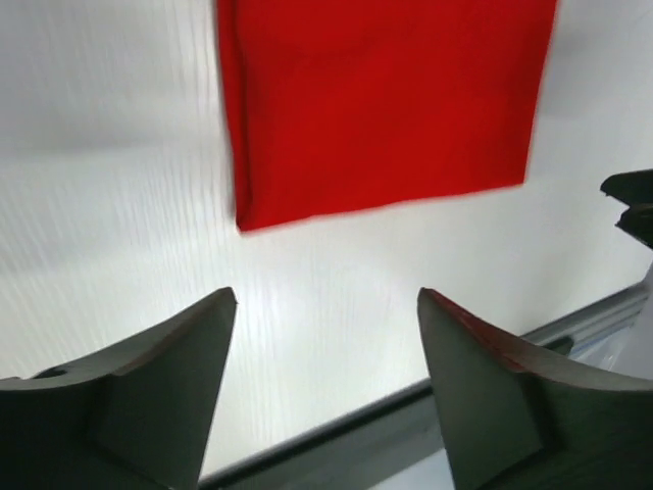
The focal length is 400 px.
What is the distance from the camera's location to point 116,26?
0.158 meters

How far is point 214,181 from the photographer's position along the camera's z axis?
20.8cm

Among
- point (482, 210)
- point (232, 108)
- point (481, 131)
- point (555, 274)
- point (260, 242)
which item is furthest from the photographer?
point (555, 274)

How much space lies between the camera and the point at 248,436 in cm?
32.7

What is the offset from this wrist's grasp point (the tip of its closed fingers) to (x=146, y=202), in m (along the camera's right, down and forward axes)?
(-0.087, -0.043, 0.048)

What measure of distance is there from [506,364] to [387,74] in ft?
0.606

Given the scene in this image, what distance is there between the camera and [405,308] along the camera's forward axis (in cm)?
33.7

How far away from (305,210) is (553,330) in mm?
437

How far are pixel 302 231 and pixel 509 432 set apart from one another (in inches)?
7.44

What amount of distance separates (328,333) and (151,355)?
0.231 metres

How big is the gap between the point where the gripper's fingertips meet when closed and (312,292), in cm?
13.0

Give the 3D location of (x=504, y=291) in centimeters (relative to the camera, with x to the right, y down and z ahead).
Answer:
(18.8, 3.9, 40.2)

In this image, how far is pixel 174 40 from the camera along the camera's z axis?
170mm

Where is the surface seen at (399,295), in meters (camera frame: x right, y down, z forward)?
(0.063, 0.035, 0.324)

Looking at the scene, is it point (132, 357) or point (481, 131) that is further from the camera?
point (481, 131)

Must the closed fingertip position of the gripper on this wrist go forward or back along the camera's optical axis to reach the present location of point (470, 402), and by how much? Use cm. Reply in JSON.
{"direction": "back", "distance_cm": 5.7}

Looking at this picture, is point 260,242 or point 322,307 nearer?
point 260,242

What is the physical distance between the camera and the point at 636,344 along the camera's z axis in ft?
2.218

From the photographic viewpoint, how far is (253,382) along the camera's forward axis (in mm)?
298

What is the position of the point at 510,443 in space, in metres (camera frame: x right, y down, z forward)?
(0.035, 0.035, 0.072)

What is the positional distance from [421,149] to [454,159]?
0.034 metres

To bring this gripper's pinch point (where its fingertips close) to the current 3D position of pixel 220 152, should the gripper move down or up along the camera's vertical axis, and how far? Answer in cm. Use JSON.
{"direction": "up", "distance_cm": 6.9}

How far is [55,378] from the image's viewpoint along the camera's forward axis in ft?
0.220

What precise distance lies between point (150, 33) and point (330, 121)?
0.094 meters

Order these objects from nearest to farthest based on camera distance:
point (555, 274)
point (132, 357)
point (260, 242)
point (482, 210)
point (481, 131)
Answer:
point (132, 357) → point (260, 242) → point (481, 131) → point (482, 210) → point (555, 274)

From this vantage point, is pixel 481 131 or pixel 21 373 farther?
pixel 481 131

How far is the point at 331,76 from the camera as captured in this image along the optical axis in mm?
201
